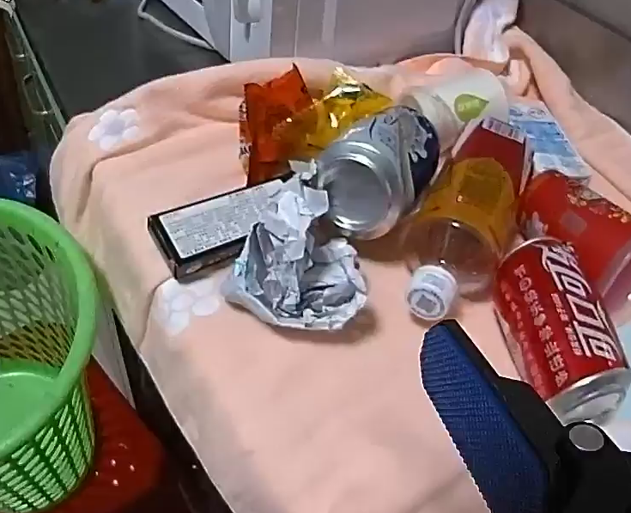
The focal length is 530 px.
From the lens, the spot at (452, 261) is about 12.8 in away.
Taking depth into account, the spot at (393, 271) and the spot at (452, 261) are 2.1 in apart.
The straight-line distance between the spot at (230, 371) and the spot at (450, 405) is 8.2 in.
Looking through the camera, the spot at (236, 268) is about 11.8 in away.
